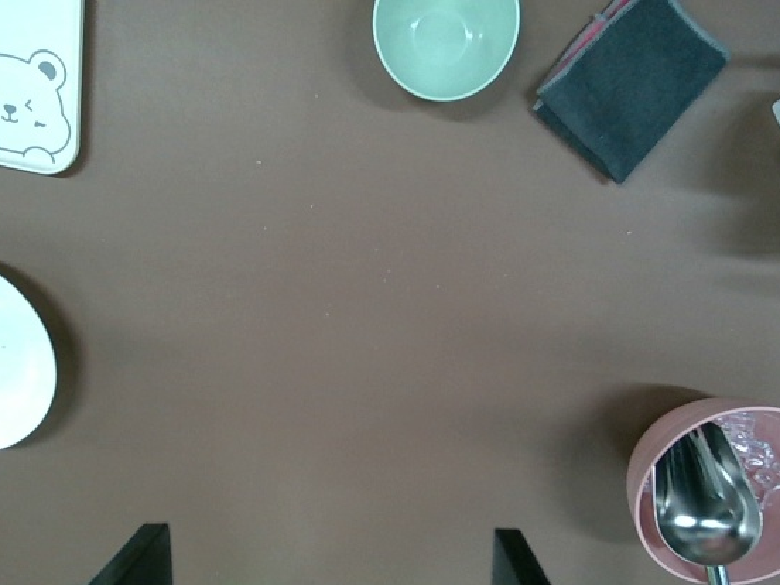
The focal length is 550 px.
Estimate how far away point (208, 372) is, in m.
0.600
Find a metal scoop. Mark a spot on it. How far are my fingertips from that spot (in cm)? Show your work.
Where the fingertips would meet: pixel (336, 540), depth ≈ 16.4 cm
Metal scoop: pixel (705, 505), depth ≈ 55.3 cm
Ahead = object depth − fingertip depth = 55.3 − 16.4 = 38.9 cm
Right of the fingertips ≈ 35.1 cm
Down from the fingertips ≈ 10.7 cm
Distance = √(ahead² + right² + down²) = √(38.9² + 35.1² + 10.7²) = 53.5 cm
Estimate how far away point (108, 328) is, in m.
0.589
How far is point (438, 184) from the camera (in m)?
0.537
